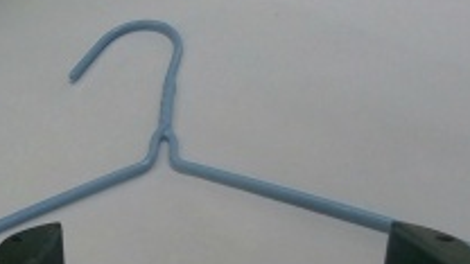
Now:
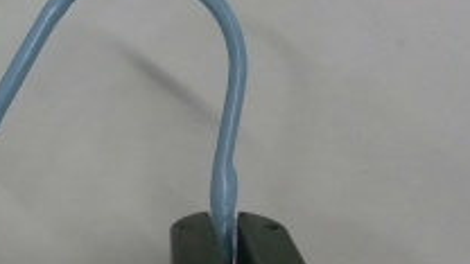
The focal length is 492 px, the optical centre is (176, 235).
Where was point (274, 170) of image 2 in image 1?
[200, 79]
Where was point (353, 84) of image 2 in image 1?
[246, 38]
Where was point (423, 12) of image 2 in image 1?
[287, 3]
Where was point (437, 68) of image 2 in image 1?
[294, 25]
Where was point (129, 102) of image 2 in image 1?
[125, 61]
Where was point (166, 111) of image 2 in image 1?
[144, 62]
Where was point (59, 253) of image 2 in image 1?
[83, 128]
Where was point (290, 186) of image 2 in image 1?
[209, 85]
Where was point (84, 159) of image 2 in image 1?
[100, 87]
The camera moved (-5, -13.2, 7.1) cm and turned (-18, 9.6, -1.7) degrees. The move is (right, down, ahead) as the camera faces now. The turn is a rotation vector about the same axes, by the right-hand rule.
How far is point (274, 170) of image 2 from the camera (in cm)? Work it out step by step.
In image 1: (200, 79)
Lens distortion: small
Corrected for the turn = (200, 79) rotated by (18, -9.6, 1.7) degrees = (122, -119)
Parallax in y = -119 - 170 = -289 px
Pixels from centre = -119 - 235 = -354 px
Depth = (focal length * move down - pixels from centre * move ahead) / parallax = (492 * (-13.2) - (-354) * 7.1) / (-289) = (-6494.4 - (-2513.4)) / (-289) = -3981 / (-289) = 13.8 cm
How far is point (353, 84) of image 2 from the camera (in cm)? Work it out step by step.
In image 1: (246, 38)
Lens distortion: small
Corrected for the turn = (246, 38) rotated by (18, -9.6, 1.7) degrees = (178, -170)
Parallax in y = -170 - 84 = -254 px
Pixels from centre = -170 - 235 = -405 px
Depth = (focal length * move down - pixels from centre * move ahead) / parallax = (492 * (-13.2) - (-405) * 7.1) / (-254) = (-6494.4 - (-2875.5)) / (-254) = -3618.9 / (-254) = 14.2 cm
